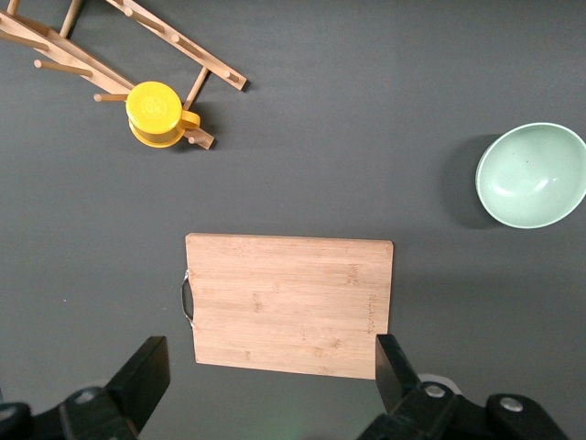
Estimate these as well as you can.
Verify: width of the wooden cutting board > 50 cm?
nope

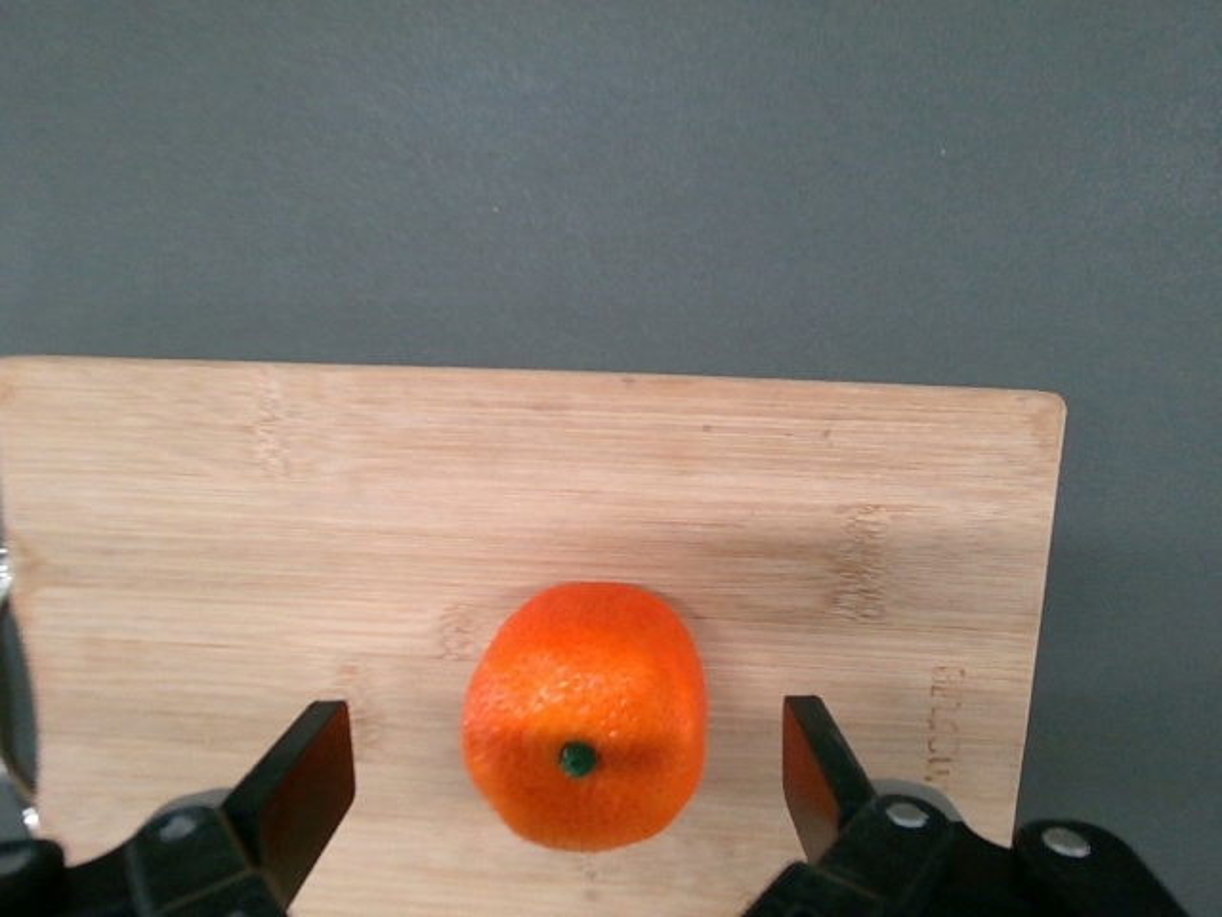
Verify: width of the orange > 9 cm?
nope

